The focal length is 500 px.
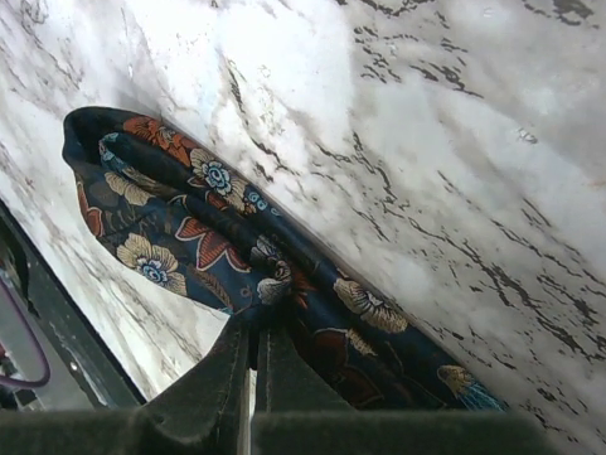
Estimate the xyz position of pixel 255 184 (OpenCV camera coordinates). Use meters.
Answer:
(-0.013, -0.011, 0.134)

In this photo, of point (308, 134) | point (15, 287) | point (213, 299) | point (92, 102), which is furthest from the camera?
point (15, 287)

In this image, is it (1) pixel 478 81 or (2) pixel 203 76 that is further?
(2) pixel 203 76

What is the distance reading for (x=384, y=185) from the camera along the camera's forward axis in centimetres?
10.3

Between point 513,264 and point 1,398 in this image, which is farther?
point 1,398

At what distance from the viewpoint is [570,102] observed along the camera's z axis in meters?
0.073

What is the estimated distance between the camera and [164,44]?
0.455 ft

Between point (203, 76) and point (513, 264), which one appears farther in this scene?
point (203, 76)

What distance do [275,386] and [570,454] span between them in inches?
2.33

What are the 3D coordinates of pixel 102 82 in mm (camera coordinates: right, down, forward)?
(-71, -51, 174)

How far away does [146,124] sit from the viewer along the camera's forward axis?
0.496ft

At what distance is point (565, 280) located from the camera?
83 millimetres

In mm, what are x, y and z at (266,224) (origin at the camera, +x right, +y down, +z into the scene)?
(-10, -1, 132)

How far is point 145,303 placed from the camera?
23.4 centimetres

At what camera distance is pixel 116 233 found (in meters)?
0.148

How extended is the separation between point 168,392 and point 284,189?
59 mm

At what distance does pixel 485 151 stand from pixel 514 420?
5.9 cm

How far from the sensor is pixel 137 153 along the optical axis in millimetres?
147

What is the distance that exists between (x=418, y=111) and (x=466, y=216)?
0.021 meters

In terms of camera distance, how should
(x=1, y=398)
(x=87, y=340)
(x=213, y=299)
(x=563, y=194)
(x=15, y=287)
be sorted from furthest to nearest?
(x=1, y=398), (x=15, y=287), (x=87, y=340), (x=213, y=299), (x=563, y=194)

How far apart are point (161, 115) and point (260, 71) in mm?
52

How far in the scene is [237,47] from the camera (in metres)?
0.118
